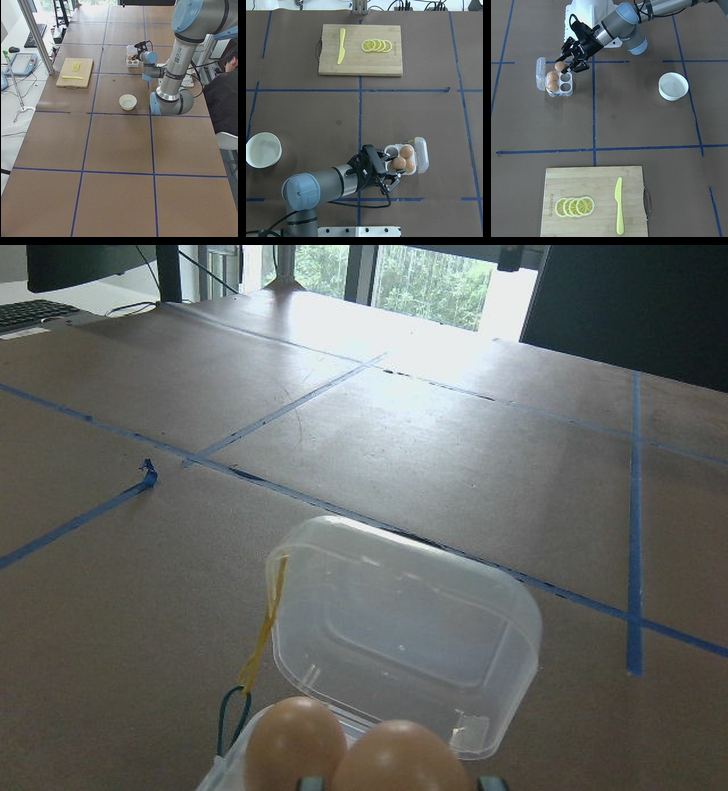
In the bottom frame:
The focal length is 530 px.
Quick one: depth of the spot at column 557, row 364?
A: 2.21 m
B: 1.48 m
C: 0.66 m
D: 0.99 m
D: 0.99 m
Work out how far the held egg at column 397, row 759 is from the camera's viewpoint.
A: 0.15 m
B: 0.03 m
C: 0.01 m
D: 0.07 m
A: 0.15 m
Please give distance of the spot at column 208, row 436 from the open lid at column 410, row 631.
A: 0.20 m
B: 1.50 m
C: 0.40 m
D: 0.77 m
C: 0.40 m
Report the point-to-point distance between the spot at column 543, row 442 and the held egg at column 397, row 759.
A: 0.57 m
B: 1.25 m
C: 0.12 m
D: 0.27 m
A: 0.57 m
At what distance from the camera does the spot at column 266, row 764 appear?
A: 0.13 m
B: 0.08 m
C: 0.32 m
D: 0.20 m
D: 0.20 m
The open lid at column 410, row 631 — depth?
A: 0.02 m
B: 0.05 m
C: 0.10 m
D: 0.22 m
D: 0.22 m
